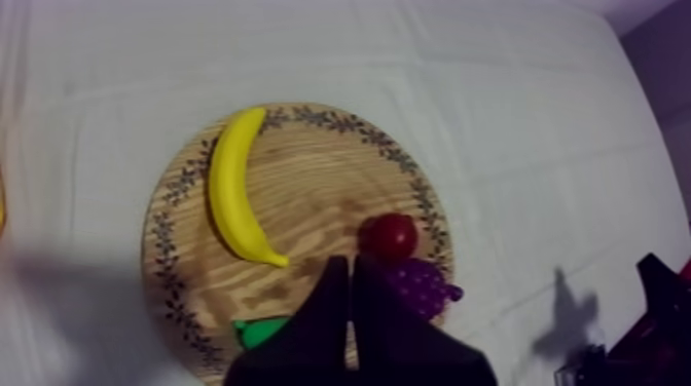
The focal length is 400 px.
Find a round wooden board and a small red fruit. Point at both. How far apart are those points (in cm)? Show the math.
Round wooden board: pixel (318, 175), depth ≈ 42.2 cm
Small red fruit: pixel (391, 236), depth ≈ 38.6 cm
Difference across the image ≈ 9.6 cm
Depth difference = 42.2 − 38.6 = 3.6 cm
Distance = √(difference across the image² + depth difference²) = √(9.6² + 3.6²) = 10.3 cm
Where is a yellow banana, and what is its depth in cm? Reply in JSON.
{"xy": [238, 185], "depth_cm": 34.5}
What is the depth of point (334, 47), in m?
0.487
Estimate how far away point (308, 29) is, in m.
0.482
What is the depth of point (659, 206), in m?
0.722
